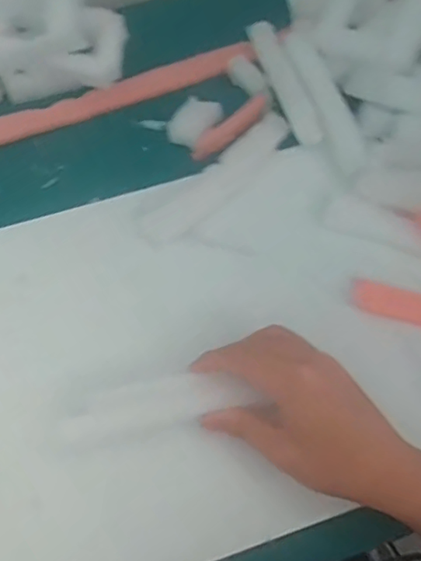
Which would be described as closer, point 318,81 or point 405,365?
point 405,365

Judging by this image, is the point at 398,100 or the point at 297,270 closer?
the point at 297,270

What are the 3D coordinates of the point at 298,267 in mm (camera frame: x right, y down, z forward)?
(71, -11, 498)

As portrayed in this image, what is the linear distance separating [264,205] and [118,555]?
0.970 feet

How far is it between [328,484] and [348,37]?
1.283ft

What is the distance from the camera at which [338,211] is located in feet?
1.67

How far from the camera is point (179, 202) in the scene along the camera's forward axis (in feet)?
1.64

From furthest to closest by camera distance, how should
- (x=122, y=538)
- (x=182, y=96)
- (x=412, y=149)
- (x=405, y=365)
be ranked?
(x=182, y=96)
(x=412, y=149)
(x=405, y=365)
(x=122, y=538)

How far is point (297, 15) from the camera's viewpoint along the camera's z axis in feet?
2.03

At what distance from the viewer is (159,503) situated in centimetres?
39.9

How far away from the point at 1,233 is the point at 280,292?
0.24 metres

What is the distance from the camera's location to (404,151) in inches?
20.57

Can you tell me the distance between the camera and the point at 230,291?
0.48 m

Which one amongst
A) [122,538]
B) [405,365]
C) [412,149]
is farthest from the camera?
[412,149]

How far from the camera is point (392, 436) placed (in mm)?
375

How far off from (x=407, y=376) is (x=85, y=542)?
269 millimetres

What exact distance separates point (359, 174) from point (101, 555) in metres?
0.36

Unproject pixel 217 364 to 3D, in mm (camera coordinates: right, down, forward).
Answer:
(4, 56, 405)

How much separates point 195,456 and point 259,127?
0.30 m

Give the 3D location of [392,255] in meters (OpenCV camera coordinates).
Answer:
(0.146, -0.021, 0.501)

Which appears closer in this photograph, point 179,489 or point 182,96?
point 179,489

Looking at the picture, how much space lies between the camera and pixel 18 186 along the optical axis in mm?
535

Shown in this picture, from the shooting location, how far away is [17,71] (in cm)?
56.4
